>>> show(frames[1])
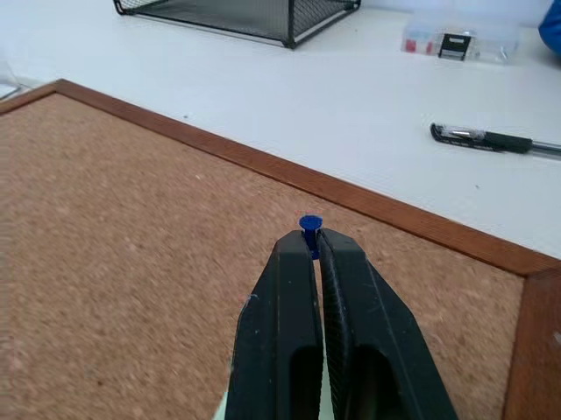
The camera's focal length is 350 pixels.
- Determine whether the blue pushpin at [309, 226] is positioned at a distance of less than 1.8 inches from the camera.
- No.
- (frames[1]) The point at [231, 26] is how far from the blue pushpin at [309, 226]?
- 15.1 inches.
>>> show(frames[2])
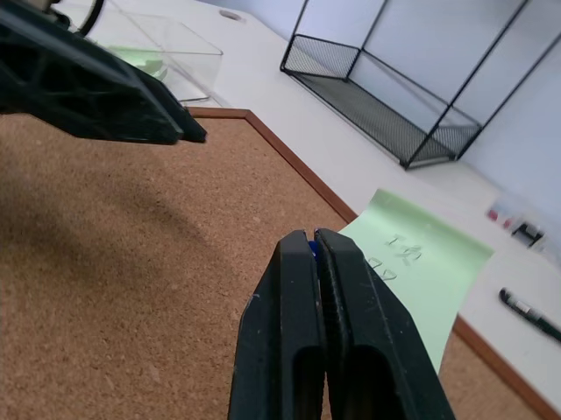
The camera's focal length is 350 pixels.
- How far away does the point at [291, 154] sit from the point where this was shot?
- 13.3 inches.
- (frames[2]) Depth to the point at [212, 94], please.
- 16.0 inches.
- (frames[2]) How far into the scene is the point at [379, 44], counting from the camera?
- 25.2 inches.
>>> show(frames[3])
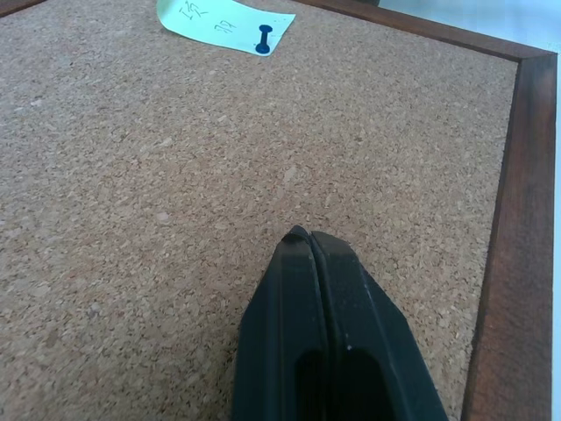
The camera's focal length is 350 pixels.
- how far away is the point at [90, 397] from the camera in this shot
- 3.1 inches.
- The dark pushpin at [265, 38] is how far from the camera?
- 7.3 inches.
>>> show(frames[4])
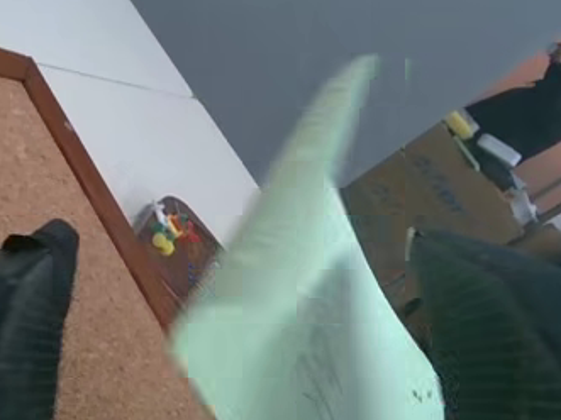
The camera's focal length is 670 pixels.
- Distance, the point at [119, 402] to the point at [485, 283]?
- 6.5 inches.
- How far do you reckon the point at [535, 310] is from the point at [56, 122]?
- 10.4 inches.
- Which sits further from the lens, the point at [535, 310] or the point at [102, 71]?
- The point at [102, 71].
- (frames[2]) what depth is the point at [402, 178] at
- 17.1 inches.
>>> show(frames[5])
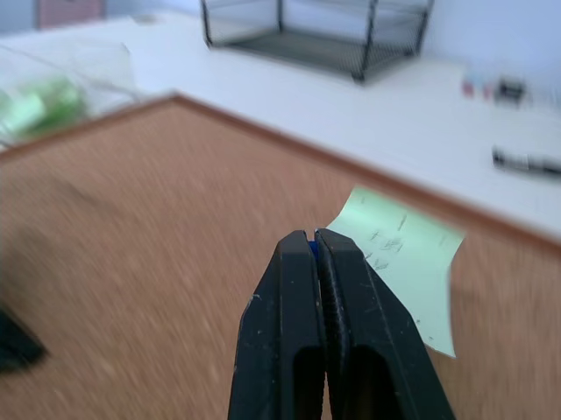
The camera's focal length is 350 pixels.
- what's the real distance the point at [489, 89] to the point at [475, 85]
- 0.7 inches.
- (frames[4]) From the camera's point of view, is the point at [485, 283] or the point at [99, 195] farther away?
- The point at [99, 195].
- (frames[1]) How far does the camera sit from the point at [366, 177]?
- 8.5 inches.
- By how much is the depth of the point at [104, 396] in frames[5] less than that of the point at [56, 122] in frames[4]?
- 6.7 inches.
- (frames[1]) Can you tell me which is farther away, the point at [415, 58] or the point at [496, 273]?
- The point at [415, 58].
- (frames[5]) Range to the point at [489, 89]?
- 15.9 inches.
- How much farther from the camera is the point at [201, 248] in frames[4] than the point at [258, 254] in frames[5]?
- 6.5 inches.
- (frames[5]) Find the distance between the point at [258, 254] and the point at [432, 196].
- 4.9 inches.
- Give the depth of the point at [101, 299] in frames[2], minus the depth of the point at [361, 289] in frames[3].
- 3.7 inches.
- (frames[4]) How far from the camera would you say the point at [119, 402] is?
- 8.7 inches.
